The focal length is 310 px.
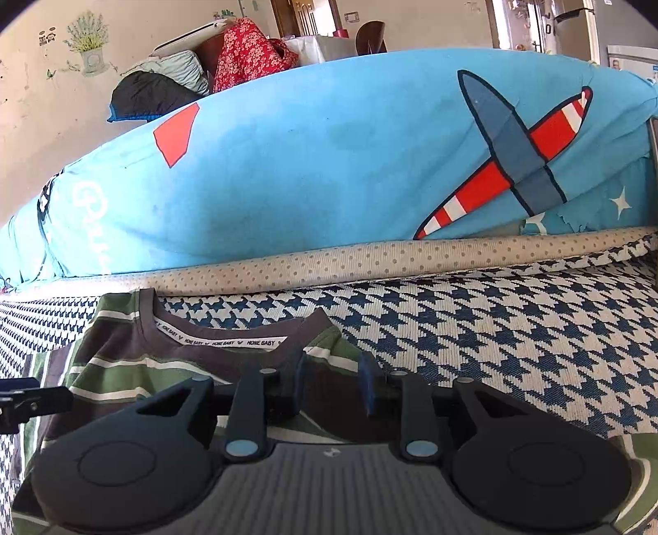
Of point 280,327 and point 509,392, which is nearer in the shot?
point 509,392

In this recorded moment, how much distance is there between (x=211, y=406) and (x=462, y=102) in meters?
0.24

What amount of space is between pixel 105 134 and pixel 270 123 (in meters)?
1.63

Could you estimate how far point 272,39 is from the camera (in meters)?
0.94

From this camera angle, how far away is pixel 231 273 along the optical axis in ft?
0.88

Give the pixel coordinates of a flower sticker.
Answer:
(89,45)

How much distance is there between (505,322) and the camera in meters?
0.17

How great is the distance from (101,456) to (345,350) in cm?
13.4

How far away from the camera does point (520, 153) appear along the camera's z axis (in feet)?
0.61

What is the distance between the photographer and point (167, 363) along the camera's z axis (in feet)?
0.56

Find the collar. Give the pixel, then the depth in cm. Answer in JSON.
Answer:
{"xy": [230, 333], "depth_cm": 20.7}

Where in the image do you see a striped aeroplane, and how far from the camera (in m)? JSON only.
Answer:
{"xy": [510, 161], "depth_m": 0.192}

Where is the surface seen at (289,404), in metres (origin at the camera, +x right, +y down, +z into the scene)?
(-0.012, 0.035, 0.085)

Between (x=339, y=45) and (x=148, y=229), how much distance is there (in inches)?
66.54

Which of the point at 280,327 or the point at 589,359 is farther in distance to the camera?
the point at 280,327

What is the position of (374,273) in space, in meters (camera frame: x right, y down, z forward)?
(0.033, -0.009, 0.228)

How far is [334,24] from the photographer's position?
2.78 metres

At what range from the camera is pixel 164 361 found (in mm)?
175

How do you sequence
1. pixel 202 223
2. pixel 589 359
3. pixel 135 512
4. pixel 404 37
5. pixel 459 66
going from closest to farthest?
pixel 135 512
pixel 589 359
pixel 459 66
pixel 202 223
pixel 404 37

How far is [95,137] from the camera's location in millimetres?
1106
